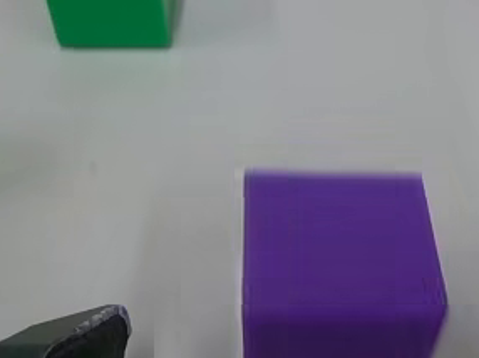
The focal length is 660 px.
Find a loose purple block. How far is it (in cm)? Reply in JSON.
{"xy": [344, 285], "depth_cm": 9.0}
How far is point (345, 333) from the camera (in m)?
0.09
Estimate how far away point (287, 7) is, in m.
0.19
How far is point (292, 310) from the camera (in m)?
0.09
